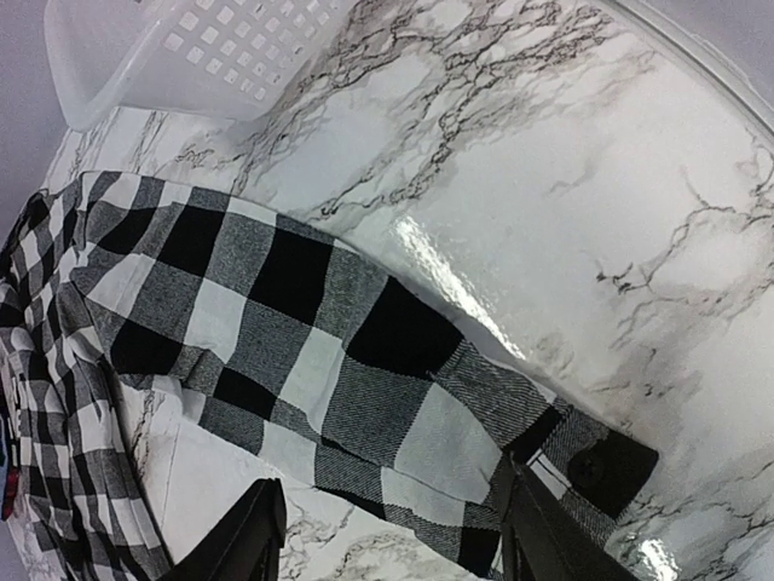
Compute the offset of the dark button from the fingertips (where they meet when closed) in the camera frame, x right, y down, z forward, in cm.
=> [7.4, 1.2, 3.3]
